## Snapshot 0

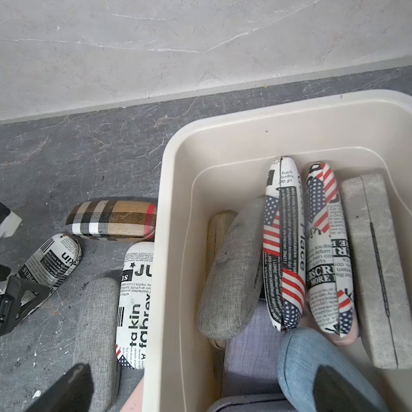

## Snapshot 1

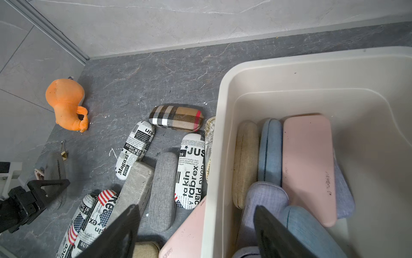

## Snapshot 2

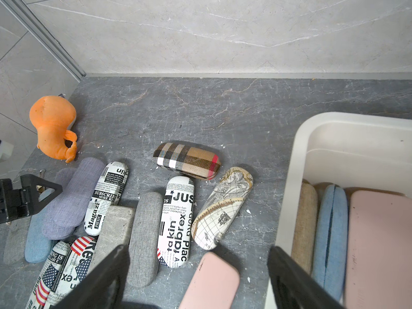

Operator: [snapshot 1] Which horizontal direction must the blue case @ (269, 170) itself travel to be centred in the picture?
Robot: Left.
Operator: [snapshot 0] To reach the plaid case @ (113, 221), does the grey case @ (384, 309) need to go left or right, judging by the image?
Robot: Left.
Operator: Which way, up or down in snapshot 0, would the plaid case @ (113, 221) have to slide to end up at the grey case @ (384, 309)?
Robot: Down.
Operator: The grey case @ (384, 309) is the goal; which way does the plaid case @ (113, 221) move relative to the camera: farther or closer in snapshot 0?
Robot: Closer.
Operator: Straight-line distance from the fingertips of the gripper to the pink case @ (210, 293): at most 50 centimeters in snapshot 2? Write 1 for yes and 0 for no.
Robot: 1
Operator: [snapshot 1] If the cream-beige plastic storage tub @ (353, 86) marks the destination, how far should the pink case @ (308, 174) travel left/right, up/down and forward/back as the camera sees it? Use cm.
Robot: Right 3.2 centimeters, up 12.1 centimeters and back 3.9 centimeters.
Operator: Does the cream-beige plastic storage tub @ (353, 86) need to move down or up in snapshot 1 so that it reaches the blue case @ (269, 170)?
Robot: Down.
